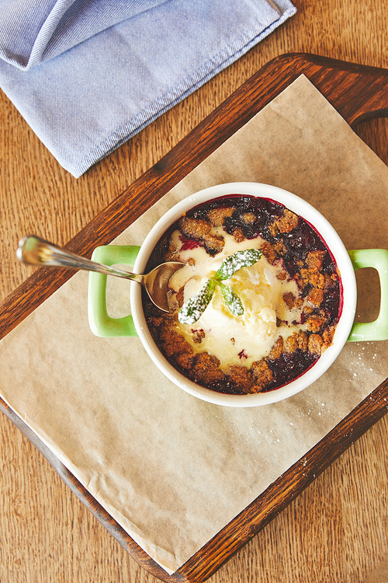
A straight line from the mint leaf at (226, 290) to the green ramekin handle at (100, 292) would be 3.0 inches long.
A straight line from the spot at (158, 401) to the silver spoon at (74, 261) would be 6.0 inches long.
A straight line from the spot at (254, 58) to the spot at (77, 482) would be 13.3 inches long.
